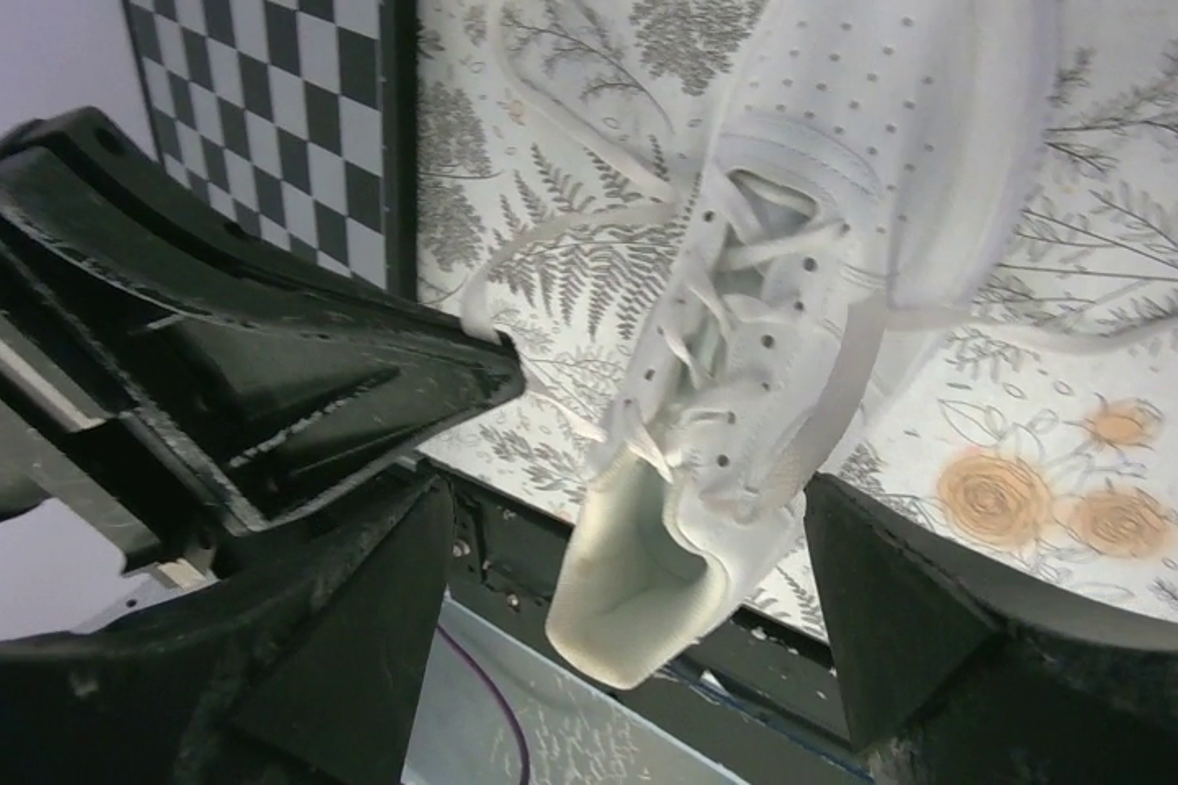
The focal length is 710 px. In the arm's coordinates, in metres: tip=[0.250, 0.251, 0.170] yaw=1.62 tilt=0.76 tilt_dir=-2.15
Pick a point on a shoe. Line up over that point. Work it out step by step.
Shoe: at (627, 540)
Where the gripper would land: (817, 351)
Offset right in the image ≈ -0.061 m
Offset up in the image ≈ -0.087 m
Image right, in the arm's axes = (cos(yaw), sin(yaw)) = (cos(1.62), sin(1.62)) = (-0.049, 0.999)
Image up, in the arm's axes = (-sin(yaw), cos(yaw)) = (-0.999, -0.049)
Move = offset right × image right + offset up × image up = -0.061 × (-0.049, 0.999) + (-0.087) × (-0.999, -0.049) = (0.090, -0.057) m
New position = tip + move = (0.250, 0.251) + (0.090, -0.057) = (0.340, 0.194) m
Distance to move = √(0.090² + (-0.057)²) = 0.107 m
Already lined up (within 0.02 m)? 0.107 ≥ 0.02, so no
